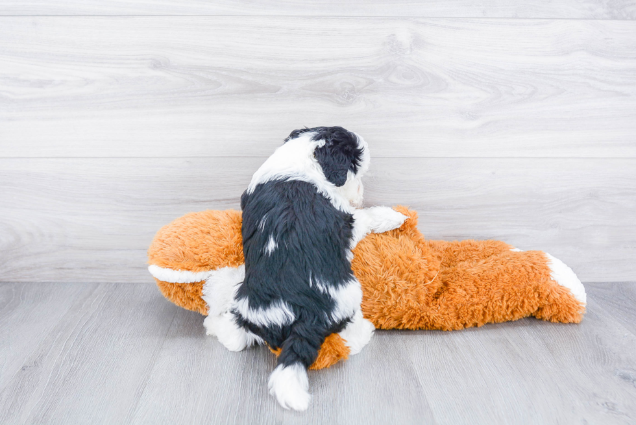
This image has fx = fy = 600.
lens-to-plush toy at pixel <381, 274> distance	712 millimeters
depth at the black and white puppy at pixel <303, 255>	640 millimeters
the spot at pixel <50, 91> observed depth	800 millimeters
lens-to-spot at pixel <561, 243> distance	858 millimeters
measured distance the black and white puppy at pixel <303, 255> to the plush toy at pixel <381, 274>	120 millimeters
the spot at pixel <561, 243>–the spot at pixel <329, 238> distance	393 millimeters
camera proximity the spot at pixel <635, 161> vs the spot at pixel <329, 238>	The spot at pixel <329, 238>
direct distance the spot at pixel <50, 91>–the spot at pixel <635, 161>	801 millimeters
